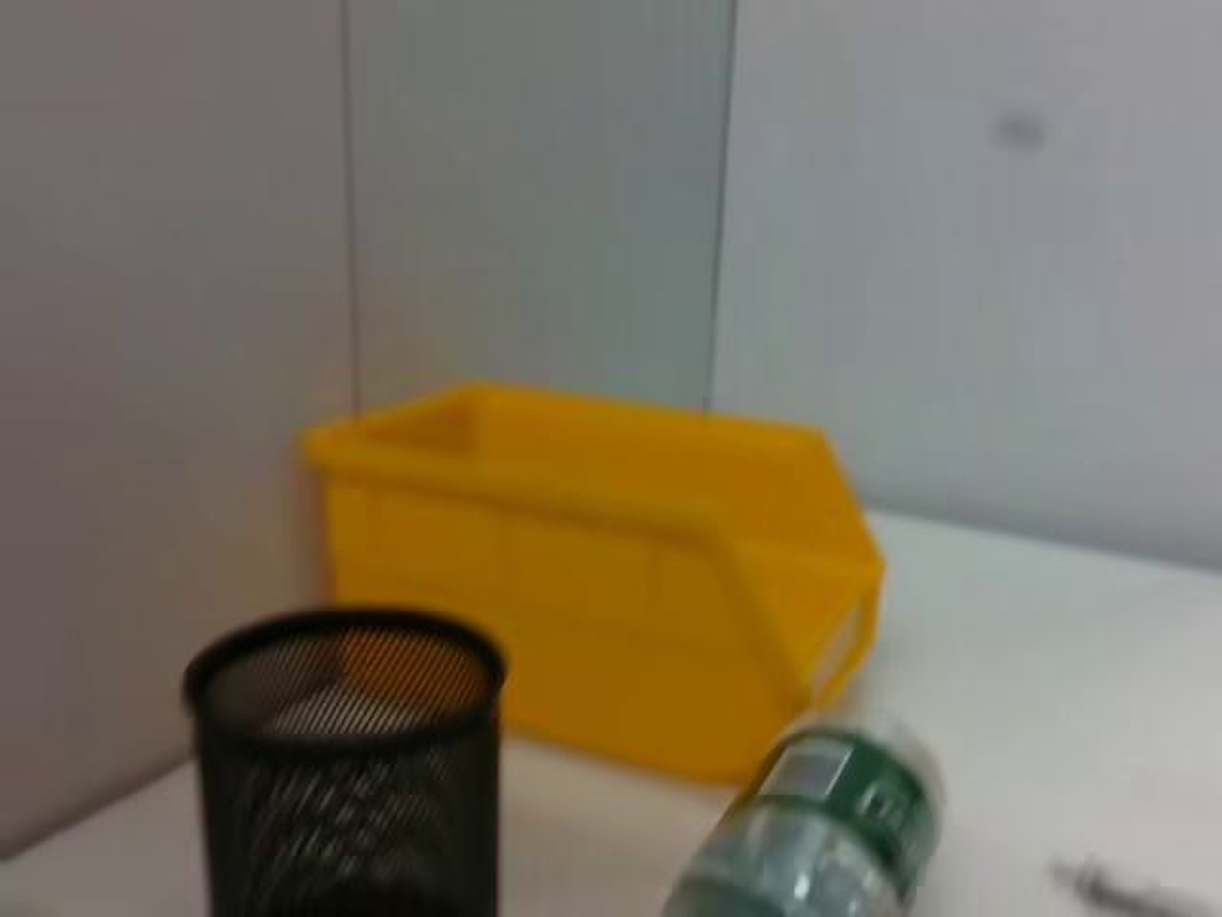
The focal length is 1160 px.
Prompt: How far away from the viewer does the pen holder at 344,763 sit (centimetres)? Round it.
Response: 27cm.

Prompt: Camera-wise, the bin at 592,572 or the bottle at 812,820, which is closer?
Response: The bottle.

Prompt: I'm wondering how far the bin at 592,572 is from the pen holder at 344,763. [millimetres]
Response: 178mm.

